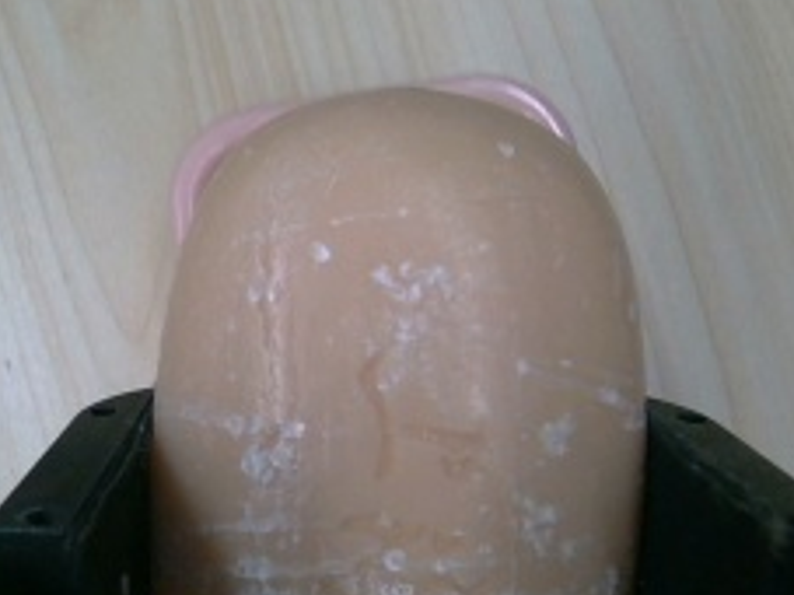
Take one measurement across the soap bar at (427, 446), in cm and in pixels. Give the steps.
Physical span: about 5.1 cm
Edges: (155, 446), (641, 446)
Span in the image = 641 - 155 = 486 px
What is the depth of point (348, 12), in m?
0.194
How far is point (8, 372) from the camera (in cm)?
18.8
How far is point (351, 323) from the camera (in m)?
0.070
